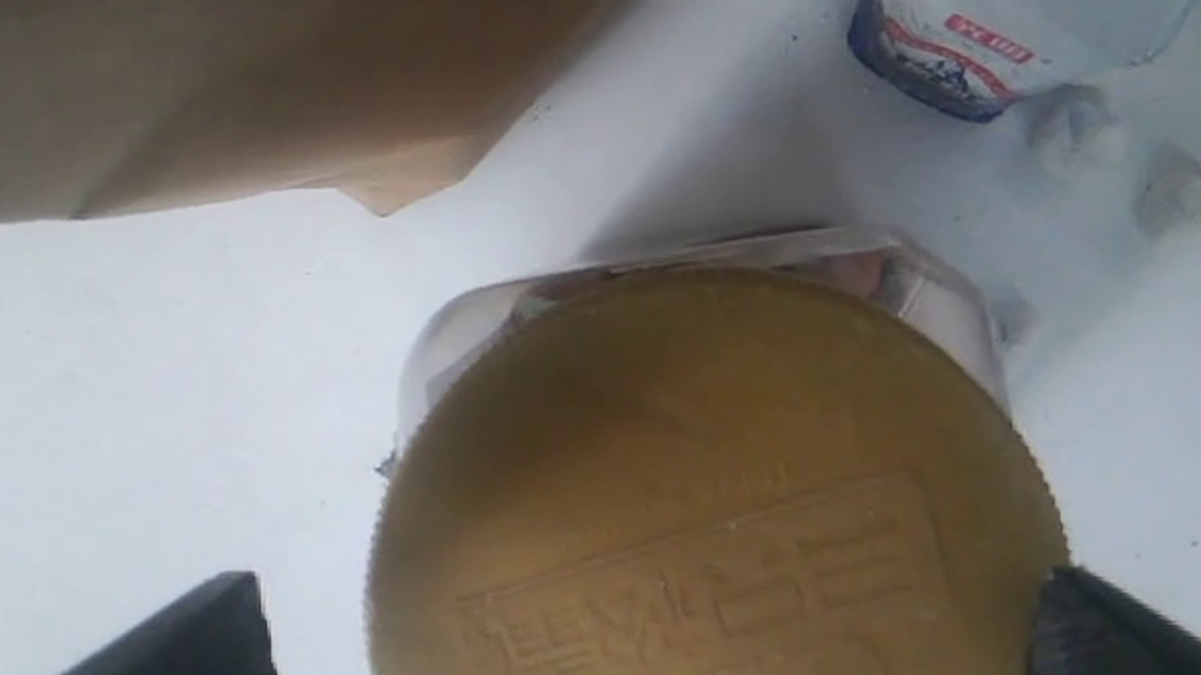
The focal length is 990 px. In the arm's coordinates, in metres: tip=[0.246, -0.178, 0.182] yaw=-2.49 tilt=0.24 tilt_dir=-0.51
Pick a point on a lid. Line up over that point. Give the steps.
Lid: pixel (703, 583)
Spot straight below the gripper: (653, 640)
Error right in the picture ~ 0.006 m
Error up in the picture ~ 0.008 m
Picture right, in the arm's axes = (cos(yaw), sin(yaw)) = (cos(-2.49), sin(-2.49)) = (-0.795, -0.606)
Picture up, in the arm's axes = (-sin(yaw), cos(yaw)) = (0.606, -0.795)
Move = error right * picture right + error up * picture up = 0.006 * (-0.795, -0.606) + 0.008 * (0.606, -0.795) = (0.000, -0.010) m
Target = tip + move = (0.246, -0.178) + (0.000, -0.010) = (0.246, -0.188) m
Length of the move = sqrt(0.000**2 + (-0.010)**2) = 0.010 m
Lined up before the move (within 0.02 m)? 0.010 < 0.02, so yes
